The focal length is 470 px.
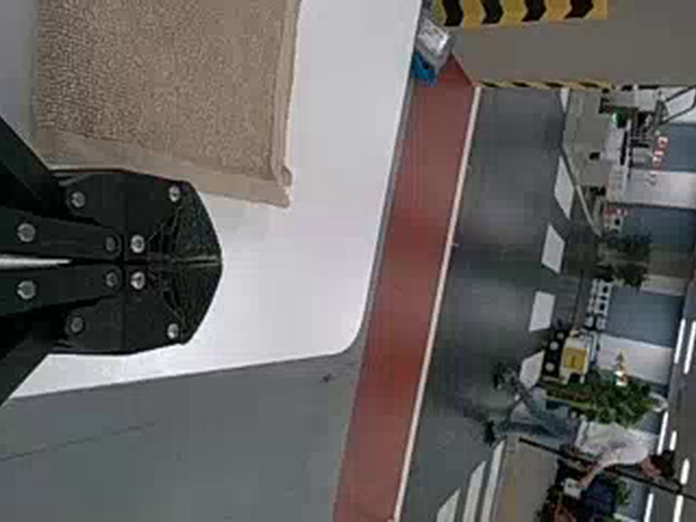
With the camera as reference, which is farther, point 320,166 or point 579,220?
point 579,220

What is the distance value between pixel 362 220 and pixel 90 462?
3.534ft

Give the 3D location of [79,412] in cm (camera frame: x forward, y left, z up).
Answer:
(113.0, 61.9, -35.0)

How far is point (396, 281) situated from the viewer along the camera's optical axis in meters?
2.489

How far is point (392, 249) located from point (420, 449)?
1652 millimetres

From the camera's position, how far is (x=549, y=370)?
26.861ft

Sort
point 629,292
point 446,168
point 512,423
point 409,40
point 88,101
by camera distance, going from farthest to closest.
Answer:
point 629,292, point 512,423, point 446,168, point 409,40, point 88,101

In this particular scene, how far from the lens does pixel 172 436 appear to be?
1.375 meters

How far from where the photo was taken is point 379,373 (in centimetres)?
249.5

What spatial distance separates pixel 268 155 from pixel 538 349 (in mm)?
7919

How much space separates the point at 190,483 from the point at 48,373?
1391 millimetres

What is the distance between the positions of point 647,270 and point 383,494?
13381 millimetres

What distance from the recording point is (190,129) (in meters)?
0.293

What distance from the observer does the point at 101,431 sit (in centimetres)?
118.2

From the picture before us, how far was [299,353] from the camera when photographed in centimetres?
42.6

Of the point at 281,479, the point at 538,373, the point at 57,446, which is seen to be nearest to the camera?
the point at 57,446

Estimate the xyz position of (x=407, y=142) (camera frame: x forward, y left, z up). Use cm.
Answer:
(234.0, -30.3, 59.2)

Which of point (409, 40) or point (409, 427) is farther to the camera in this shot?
point (409, 427)

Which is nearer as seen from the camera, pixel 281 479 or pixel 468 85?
pixel 281 479

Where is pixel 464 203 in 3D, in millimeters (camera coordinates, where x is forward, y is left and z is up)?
(3213, -809, 398)

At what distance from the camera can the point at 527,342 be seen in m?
6.423

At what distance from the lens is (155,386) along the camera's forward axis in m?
1.300

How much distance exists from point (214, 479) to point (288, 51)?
4.990ft
